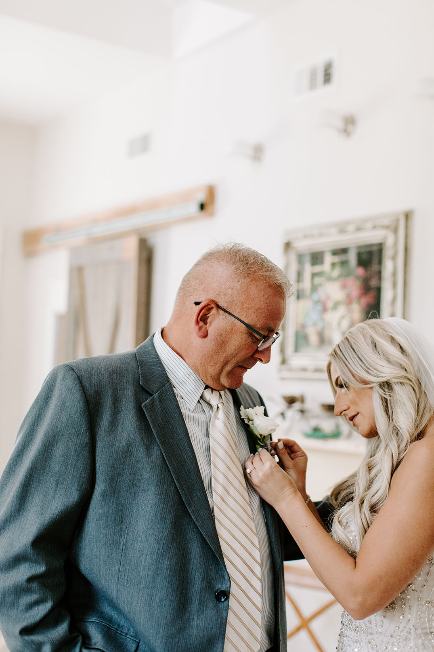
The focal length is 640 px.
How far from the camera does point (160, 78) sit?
5.54 metres

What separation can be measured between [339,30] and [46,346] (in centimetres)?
414

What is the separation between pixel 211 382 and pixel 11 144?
19.4ft

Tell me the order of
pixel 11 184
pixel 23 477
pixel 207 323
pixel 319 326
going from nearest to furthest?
pixel 23 477
pixel 207 323
pixel 319 326
pixel 11 184

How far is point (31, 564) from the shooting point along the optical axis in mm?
1465

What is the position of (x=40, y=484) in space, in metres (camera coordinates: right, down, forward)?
(-0.41, 0.37, 1.50)

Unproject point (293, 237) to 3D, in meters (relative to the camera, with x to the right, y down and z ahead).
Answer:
(0.51, -0.59, 4.25)

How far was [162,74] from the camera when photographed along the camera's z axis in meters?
5.52

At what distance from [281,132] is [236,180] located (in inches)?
19.8

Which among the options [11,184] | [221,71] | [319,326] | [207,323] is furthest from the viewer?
[11,184]

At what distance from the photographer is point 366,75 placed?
388cm

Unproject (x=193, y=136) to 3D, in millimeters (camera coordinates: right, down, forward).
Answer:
(-185, -1522, 5152)

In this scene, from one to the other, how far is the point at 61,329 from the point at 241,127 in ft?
9.35

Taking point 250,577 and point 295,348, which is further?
point 295,348

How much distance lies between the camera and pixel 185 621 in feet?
5.02

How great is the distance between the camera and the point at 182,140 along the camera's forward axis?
5.26 metres

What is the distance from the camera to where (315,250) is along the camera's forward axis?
4.13 m

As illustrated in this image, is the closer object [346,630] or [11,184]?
[346,630]

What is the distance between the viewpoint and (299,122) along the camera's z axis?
14.1 feet

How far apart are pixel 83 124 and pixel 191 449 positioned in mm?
5433

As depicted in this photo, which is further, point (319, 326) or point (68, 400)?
point (319, 326)

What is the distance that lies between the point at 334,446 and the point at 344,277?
1.02 meters

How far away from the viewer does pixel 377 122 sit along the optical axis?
3.81 m
